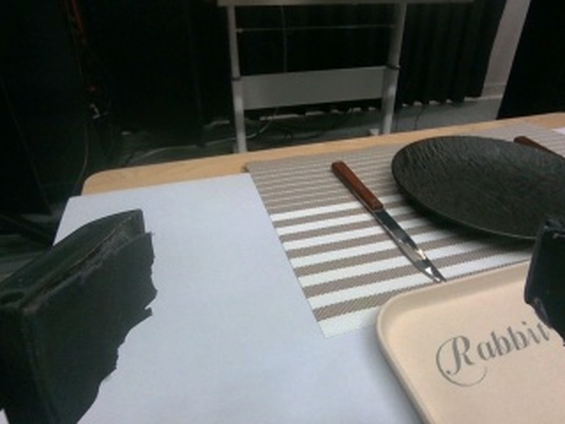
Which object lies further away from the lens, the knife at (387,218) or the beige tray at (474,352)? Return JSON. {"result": "knife"}
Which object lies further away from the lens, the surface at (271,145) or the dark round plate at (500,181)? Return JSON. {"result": "surface at (271,145)"}
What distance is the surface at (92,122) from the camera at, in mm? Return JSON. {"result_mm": 1436}
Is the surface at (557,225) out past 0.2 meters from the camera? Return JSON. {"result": false}
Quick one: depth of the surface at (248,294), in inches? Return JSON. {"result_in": 11.2}
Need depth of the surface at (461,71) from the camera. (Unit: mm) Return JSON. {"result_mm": 2401}
